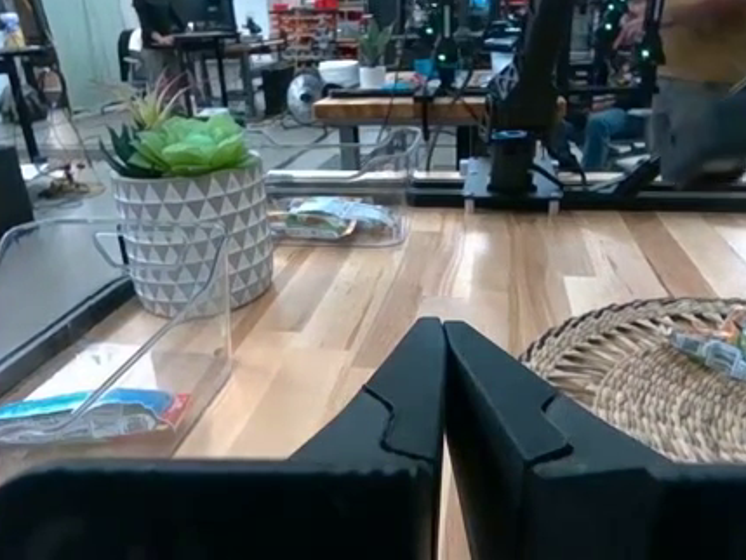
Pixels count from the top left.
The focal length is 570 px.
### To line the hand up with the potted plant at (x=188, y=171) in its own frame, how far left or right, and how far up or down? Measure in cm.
The alignment correction needed for the potted plant at (x=188, y=171) in the gripper's own frame is 18.3 centimetres to the left and 4.0 centimetres down.

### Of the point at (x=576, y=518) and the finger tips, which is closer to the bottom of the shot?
The point at (x=576, y=518) is closer to the bottom edge than the finger tips.

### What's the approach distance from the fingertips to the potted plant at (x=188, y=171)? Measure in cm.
I'd say 35.8 centimetres.

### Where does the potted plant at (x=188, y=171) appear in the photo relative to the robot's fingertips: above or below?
In the photo, the potted plant at (x=188, y=171) is above the robot's fingertips.

